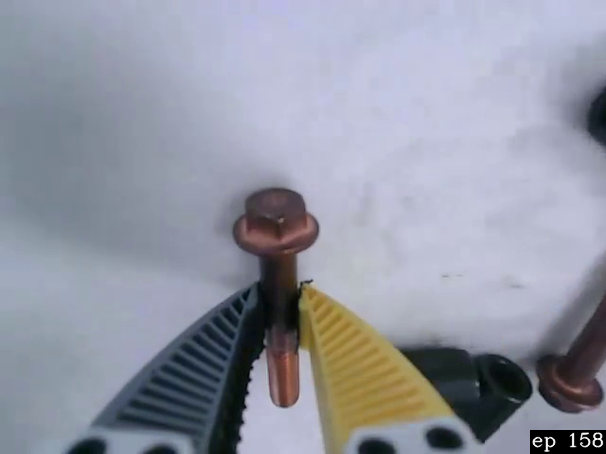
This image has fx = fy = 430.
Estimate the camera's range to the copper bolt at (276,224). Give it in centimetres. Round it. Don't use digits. ten centimetres
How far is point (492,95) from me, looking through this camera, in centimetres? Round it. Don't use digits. ten centimetres
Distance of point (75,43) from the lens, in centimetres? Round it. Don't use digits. nine centimetres
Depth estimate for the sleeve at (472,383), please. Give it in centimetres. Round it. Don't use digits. thirteen centimetres
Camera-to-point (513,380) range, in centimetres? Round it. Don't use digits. fourteen centimetres
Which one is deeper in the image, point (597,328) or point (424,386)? point (597,328)
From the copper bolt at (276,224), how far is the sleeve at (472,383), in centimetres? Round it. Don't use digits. eight centimetres
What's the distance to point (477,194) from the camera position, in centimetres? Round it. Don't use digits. eleven centimetres
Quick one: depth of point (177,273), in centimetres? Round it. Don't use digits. thirteen centimetres
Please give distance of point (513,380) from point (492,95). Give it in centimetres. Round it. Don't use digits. nine centimetres
